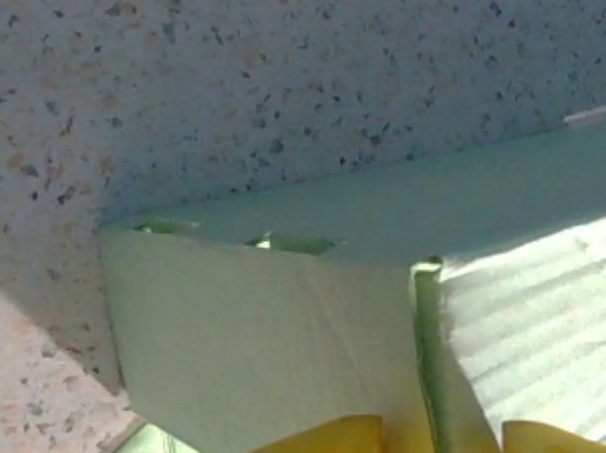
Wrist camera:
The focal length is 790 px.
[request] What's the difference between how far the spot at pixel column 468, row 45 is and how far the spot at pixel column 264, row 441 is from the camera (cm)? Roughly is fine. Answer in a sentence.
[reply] The front-to-back separation from the spot at pixel column 264, row 441 back to the spot at pixel column 468, row 45 is 9 cm.
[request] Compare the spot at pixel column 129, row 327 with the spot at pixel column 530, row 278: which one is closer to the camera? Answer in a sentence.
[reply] Depth-wise, of the spot at pixel column 129, row 327 and the spot at pixel column 530, row 278, the nearer is the spot at pixel column 530, row 278.
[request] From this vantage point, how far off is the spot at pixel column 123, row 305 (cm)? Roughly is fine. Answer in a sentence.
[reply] The distance between the camera and the spot at pixel column 123, row 305 comes out to 16 cm.
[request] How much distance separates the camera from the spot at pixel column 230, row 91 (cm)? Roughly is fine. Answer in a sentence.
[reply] The distance between the lens and the spot at pixel column 230, row 91 is 18 cm.
